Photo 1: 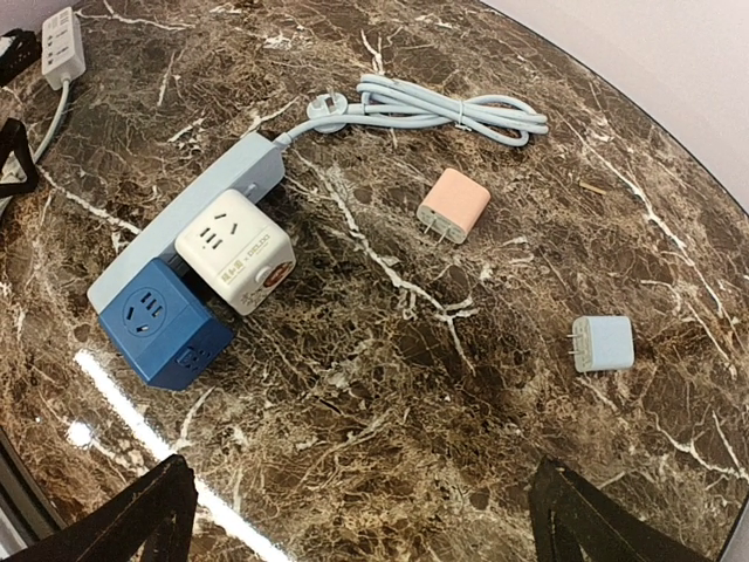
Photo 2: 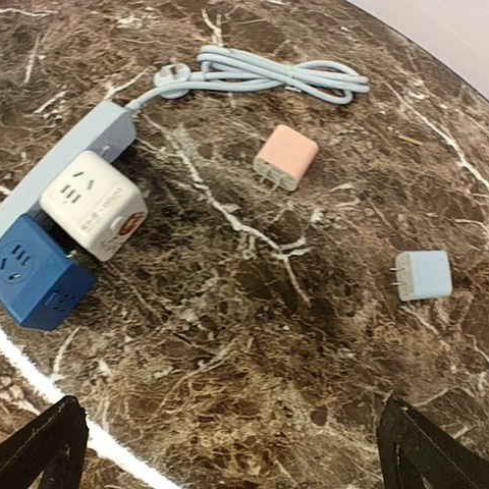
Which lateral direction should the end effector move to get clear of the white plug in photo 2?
Right.
